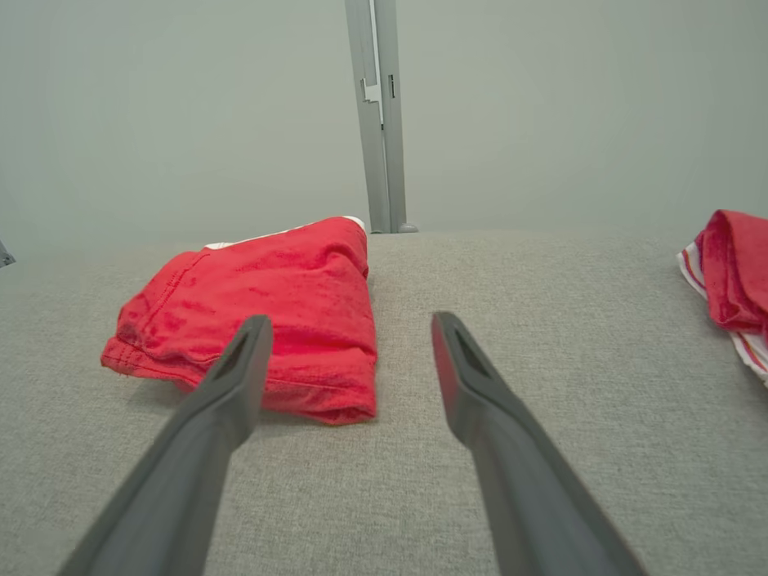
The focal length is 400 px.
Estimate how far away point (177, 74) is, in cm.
71.7
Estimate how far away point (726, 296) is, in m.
0.259
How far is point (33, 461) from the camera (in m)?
0.249
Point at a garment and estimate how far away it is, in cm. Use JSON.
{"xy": [288, 276], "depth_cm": 27.7}
